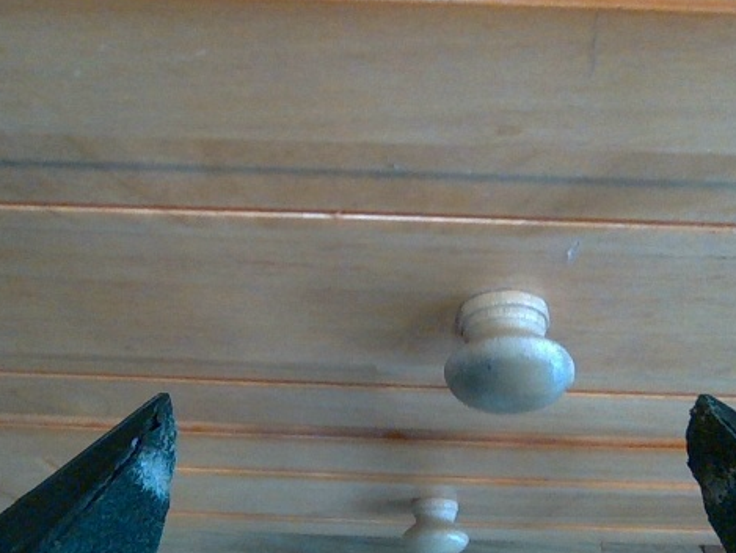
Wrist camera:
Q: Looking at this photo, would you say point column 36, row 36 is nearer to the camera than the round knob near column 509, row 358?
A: Yes
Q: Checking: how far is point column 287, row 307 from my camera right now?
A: About 128 mm
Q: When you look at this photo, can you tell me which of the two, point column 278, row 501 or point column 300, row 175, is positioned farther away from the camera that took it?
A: Point column 278, row 501
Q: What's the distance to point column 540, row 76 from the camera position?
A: About 79 mm
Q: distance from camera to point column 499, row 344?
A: About 112 mm
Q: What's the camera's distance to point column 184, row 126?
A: About 88 mm
